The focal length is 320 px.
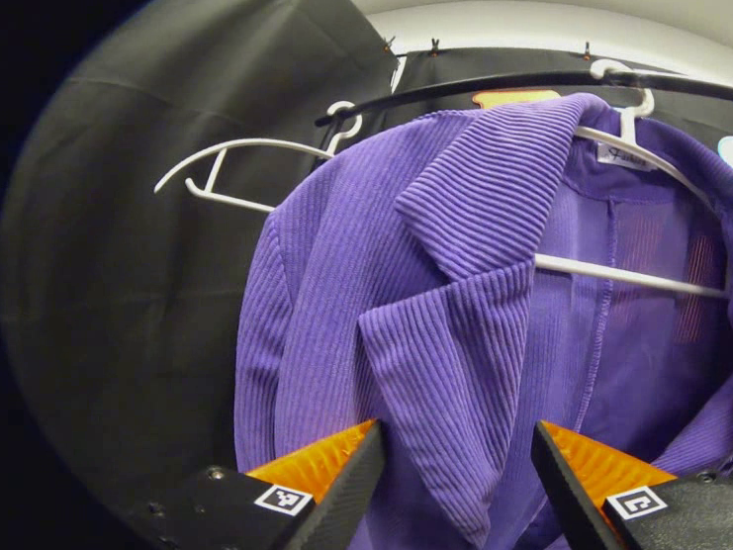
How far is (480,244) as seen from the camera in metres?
0.10

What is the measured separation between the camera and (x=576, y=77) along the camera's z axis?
0.494ft

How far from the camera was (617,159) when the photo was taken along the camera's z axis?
0.418 feet

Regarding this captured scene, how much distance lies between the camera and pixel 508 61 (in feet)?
2.39

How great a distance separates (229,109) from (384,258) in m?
0.58

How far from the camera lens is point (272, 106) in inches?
22.63

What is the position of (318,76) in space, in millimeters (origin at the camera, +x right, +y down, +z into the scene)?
(-169, -550, 646)

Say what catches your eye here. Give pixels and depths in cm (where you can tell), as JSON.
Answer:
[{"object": "empty white hanger", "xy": [229, 171]}, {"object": "black rail", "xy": [526, 82], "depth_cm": 18.5}, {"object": "purple ribbed jacket", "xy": [427, 315]}]

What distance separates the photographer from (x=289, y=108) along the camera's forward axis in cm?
61.5

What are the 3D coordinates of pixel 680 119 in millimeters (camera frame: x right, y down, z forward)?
(769, -502, 417)

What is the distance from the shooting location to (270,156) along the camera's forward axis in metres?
0.62

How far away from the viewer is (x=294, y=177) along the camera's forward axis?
2.270 feet
